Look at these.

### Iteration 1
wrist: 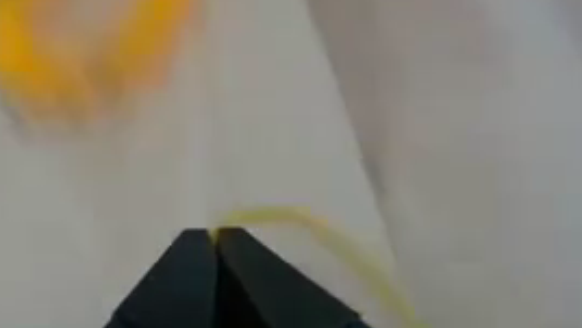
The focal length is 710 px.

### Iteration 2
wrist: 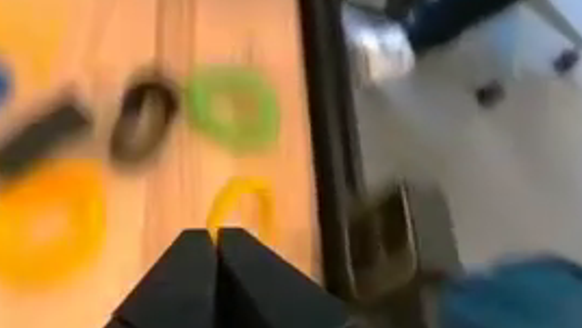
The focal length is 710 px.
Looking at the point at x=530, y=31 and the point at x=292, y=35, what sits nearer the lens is the point at x=292, y=35.
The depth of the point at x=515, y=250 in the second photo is 168 centimetres.
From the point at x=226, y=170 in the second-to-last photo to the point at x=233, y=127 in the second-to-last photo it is 1 centimetre.
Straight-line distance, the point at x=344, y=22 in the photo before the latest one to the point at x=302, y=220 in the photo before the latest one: 4 centimetres.
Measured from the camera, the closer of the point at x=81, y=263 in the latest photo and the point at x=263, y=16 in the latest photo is the point at x=81, y=263 in the latest photo.
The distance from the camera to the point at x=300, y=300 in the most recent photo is 8 centimetres.
